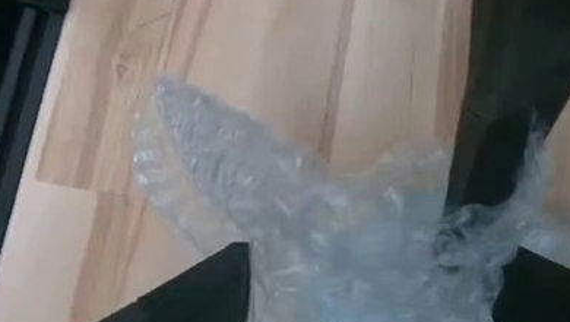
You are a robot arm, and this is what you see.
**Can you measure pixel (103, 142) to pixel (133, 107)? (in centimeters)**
2.3 centimeters.

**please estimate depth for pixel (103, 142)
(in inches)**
9.5 inches.

